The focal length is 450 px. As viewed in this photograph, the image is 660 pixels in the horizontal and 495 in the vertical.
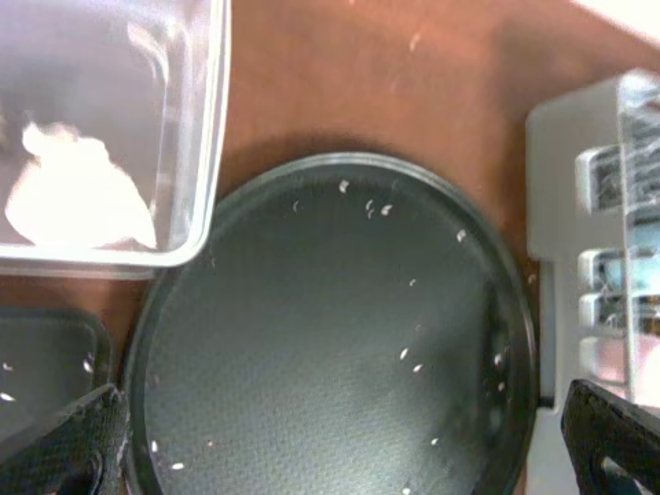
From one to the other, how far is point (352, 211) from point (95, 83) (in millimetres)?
209

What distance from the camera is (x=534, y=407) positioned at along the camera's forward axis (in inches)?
16.56

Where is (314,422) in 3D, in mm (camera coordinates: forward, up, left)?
(350, -138, 12)

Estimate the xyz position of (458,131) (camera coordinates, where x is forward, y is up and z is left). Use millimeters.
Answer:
(443, 117, -130)

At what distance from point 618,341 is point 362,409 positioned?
0.231 metres

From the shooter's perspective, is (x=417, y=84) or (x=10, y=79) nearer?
(x=10, y=79)

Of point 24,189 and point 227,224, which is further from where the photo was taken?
point 227,224

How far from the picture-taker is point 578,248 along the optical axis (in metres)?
0.411

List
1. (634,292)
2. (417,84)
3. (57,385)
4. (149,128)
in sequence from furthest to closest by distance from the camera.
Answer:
1. (417,84)
2. (634,292)
3. (149,128)
4. (57,385)

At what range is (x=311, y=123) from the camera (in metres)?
0.378

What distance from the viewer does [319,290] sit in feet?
1.189

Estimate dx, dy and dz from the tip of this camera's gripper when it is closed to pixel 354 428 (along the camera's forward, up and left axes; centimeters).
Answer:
(26.8, -11.4, -1.7)

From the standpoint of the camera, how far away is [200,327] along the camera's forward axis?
1.061ft

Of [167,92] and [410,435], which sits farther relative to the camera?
[410,435]

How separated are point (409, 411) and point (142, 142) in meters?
0.303

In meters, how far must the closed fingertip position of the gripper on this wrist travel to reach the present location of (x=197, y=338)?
0.249

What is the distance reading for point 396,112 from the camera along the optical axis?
415 millimetres

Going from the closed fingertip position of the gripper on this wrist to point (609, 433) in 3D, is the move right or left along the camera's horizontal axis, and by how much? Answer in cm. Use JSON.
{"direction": "right", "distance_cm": 4.7}

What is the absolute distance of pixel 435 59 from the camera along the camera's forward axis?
443 millimetres

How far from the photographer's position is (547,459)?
413 millimetres

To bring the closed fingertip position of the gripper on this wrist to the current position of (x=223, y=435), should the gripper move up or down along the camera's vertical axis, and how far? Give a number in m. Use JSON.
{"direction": "down", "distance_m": 0.101}

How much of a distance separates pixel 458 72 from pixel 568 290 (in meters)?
0.245

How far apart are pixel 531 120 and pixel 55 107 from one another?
0.443 meters

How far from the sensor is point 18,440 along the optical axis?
7.1 centimetres

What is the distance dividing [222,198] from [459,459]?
1.023ft

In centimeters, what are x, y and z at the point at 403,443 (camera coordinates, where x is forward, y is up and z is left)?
(38.0, -16.9, -6.4)

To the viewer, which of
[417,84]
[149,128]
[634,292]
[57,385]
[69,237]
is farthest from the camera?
[417,84]
